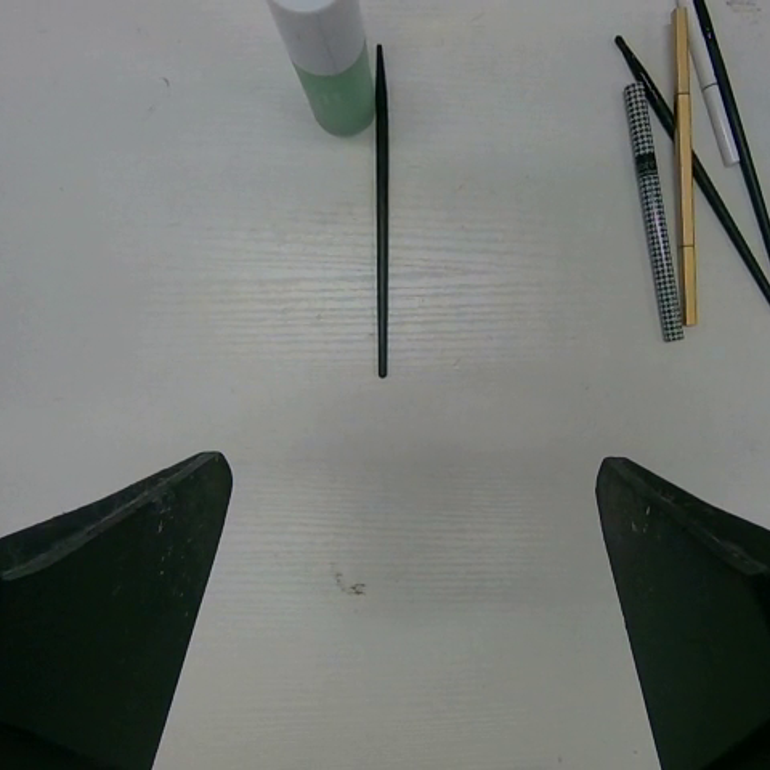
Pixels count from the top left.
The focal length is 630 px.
Using clock directions with 12 straight ahead, is the thin black pencil located at (664, 116) nearer 9 o'clock or 3 o'clock for someone behind the camera facing the same way? Return JSON.
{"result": "3 o'clock"}
If someone blew on the checkered pencil located at (655, 217) from the side facing away from the middle of the photo, which way would it drift in the image, left or right? Return JSON.
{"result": "left"}
